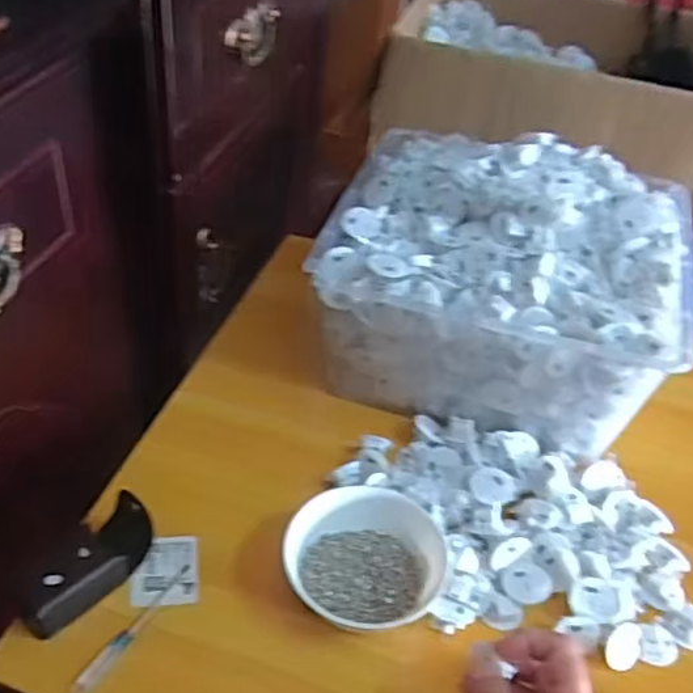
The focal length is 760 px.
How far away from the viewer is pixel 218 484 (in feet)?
1.996

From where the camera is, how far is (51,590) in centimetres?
50.2

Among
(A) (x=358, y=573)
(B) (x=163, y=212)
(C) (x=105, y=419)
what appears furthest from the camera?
(C) (x=105, y=419)

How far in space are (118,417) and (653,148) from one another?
2.104 feet

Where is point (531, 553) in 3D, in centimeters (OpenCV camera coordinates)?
(13.9, 15.8, 57.4)

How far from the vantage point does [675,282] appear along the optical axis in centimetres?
65.1

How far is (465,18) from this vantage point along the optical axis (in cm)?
107.3

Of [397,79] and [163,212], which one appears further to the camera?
[397,79]

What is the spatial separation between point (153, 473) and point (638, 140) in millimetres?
639

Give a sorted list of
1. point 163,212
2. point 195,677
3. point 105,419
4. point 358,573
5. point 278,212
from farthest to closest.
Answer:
point 278,212 > point 105,419 > point 163,212 > point 358,573 > point 195,677

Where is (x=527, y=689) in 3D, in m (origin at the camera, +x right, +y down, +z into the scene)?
(0.115, 0.218, 0.474)

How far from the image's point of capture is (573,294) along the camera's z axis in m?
0.621

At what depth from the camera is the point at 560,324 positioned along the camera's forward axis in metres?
0.608

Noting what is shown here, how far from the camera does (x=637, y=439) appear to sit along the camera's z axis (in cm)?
74.2

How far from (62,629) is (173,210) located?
0.342 metres

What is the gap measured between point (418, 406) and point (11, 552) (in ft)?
1.275

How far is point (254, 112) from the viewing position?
0.717m

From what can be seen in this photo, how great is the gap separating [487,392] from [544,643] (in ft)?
0.785

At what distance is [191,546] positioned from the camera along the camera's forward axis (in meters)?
0.569

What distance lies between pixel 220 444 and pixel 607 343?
31.8cm

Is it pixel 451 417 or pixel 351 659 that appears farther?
pixel 451 417

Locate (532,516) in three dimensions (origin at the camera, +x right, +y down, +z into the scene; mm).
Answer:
(143, 133, 589)

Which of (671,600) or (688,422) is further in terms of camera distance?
(688,422)
